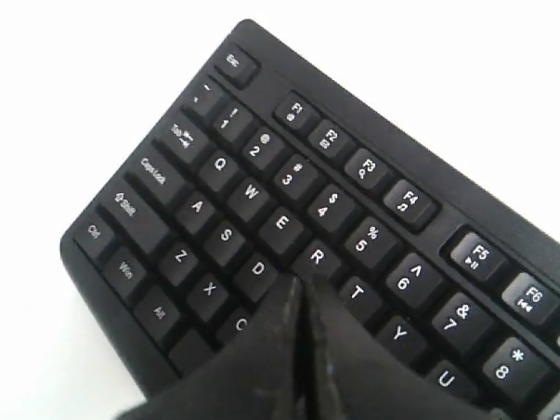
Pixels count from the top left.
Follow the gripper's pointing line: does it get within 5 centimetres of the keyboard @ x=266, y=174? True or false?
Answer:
True.
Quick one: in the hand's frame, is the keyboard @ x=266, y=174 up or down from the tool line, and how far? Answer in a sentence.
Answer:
The up/down offset of the keyboard @ x=266, y=174 from the tool axis, in the tool frame, is 2.2 centimetres up.
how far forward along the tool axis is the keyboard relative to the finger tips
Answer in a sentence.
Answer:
The along-axis distance from the fingertips to the keyboard works out to 7.3 centimetres.
